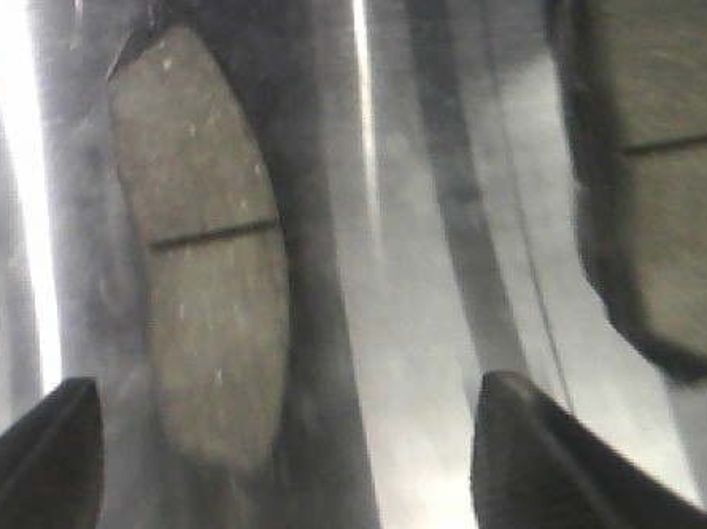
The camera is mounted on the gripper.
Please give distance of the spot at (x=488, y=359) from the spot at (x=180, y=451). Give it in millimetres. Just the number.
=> 80
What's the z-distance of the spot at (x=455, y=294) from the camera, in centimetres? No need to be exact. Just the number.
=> 20
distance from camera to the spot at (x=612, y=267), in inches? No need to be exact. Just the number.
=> 8
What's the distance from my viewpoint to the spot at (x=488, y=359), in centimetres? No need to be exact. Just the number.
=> 20
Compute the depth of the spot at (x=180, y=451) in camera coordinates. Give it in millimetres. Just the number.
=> 187
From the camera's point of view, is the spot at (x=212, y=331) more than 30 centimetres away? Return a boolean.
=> False
